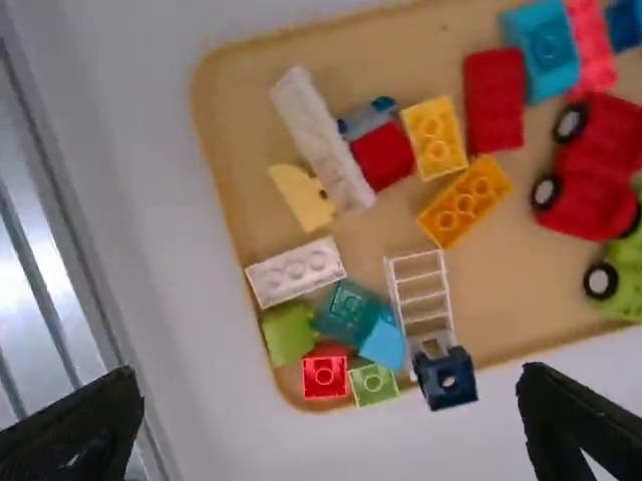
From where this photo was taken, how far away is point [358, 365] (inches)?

11.1 in

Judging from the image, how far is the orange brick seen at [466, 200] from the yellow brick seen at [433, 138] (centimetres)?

4.9 cm

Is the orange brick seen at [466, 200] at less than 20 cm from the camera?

No

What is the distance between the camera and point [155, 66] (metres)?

0.255 m

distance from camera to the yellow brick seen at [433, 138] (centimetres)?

25.4 cm

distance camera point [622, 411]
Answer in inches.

2.7 in

